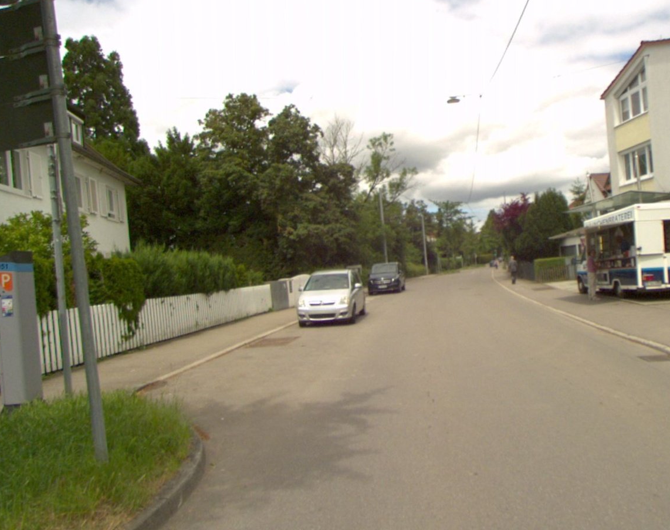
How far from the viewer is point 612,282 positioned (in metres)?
16.4

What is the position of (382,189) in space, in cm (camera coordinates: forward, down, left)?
(5097, -723, -498)

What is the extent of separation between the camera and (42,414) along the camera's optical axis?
6.55 metres

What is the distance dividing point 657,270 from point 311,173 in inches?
787

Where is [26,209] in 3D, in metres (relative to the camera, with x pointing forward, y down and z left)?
(18.21, -1.70, 9.21)

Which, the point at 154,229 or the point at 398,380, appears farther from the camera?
the point at 154,229

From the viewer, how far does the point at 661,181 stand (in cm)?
2002

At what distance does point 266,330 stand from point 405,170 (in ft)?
141

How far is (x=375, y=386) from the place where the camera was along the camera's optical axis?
7717mm

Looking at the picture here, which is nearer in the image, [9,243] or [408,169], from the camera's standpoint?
[9,243]

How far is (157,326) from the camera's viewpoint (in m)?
13.3

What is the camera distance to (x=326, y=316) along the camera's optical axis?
49.3ft

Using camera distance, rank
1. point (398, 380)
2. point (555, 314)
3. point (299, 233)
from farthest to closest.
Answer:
point (299, 233), point (555, 314), point (398, 380)

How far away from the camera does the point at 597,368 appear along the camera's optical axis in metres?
7.67

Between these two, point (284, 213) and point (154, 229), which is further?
point (154, 229)

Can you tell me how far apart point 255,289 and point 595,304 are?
38.9 ft

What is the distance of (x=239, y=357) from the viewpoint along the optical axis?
11530 millimetres

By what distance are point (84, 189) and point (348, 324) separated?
1273 centimetres

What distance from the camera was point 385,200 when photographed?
5235 centimetres

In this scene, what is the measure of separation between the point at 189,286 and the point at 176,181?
14616 mm

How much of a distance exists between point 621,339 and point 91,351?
33.5 feet

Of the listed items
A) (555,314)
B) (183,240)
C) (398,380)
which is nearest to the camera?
(398,380)

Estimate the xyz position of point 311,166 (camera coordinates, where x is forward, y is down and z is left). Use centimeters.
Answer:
(3014, -544, 98)
